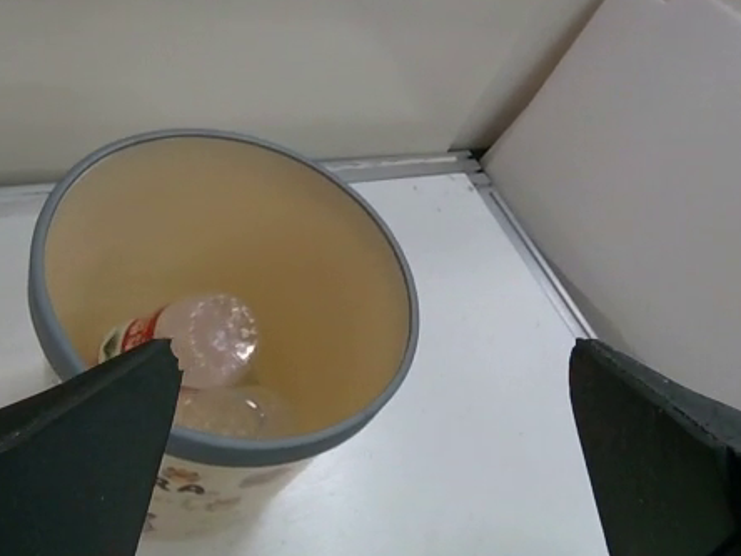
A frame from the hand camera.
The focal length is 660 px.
Q1. The bottle @ (212, 331), left or right of the fingertips, and how much?
A1. left by 4.4 inches

Q2. So how far away from us is the bottle @ (212, 331) in this picture?
A2. 16.5 inches

